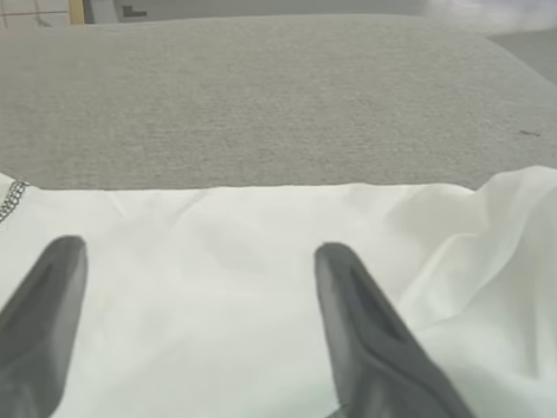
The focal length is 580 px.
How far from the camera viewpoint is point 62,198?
24.7 centimetres

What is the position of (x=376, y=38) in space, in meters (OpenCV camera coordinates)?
(0.068, -0.119, 0.424)

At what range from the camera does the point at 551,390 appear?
0.189 meters

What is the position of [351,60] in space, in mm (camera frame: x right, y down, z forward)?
(47, -96, 393)

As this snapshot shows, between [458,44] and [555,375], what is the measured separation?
11.81 inches

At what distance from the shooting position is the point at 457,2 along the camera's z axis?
1281mm

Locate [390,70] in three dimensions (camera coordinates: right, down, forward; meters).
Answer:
(0.071, -0.089, 0.391)

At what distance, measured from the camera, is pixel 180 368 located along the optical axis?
208 millimetres

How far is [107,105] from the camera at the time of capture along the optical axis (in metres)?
0.310

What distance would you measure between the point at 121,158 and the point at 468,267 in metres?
0.163

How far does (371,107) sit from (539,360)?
0.191 m

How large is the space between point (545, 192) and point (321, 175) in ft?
0.389

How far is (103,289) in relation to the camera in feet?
0.731

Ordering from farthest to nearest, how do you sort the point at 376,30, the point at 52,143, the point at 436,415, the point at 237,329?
the point at 376,30, the point at 52,143, the point at 237,329, the point at 436,415

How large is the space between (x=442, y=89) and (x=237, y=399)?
0.255m

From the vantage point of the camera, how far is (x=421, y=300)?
0.672 ft

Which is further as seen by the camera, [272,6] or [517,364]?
[272,6]

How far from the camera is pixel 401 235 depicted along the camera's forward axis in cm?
26.7

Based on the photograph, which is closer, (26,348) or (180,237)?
(26,348)

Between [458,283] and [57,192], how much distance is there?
164 mm

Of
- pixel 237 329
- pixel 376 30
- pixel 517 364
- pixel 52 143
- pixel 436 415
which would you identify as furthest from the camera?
pixel 376 30

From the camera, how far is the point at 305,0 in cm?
117.6

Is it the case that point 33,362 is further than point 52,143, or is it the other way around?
point 52,143
